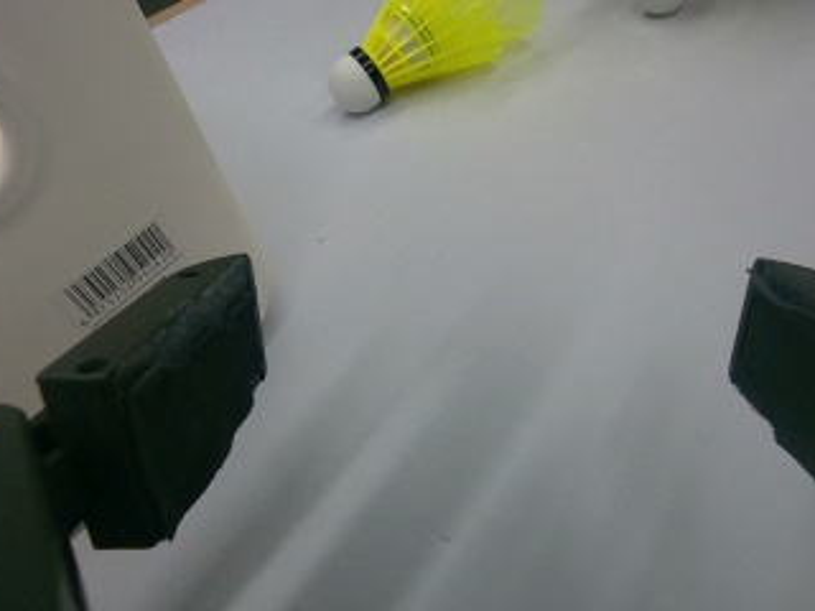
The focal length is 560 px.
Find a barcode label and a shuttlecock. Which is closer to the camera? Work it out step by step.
Barcode label: at (95, 296), depth ≈ 12.2 cm
Shuttlecock: at (431, 36), depth ≈ 26.2 cm
Comparison: 12.2 < 26.2
Answer: barcode label
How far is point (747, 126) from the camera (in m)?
0.225
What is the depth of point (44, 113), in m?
0.105
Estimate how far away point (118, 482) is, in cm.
6.7
